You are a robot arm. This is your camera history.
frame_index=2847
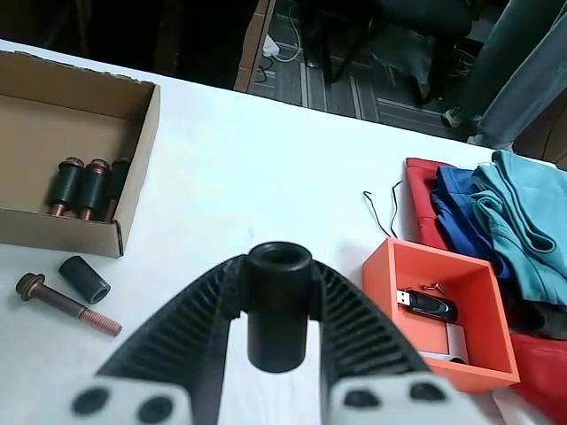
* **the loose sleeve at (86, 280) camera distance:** 0.283m
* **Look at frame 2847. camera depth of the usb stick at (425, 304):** 0.349m
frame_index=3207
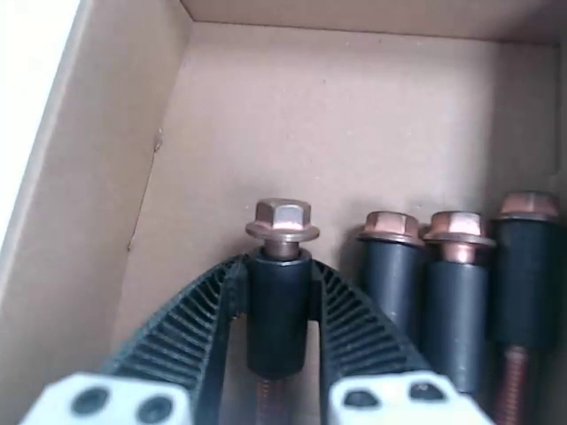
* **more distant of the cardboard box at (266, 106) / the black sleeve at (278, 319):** The cardboard box
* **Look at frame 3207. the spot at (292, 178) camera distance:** 0.149m
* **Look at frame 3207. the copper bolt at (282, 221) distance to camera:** 0.114m
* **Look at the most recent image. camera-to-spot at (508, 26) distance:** 0.137m
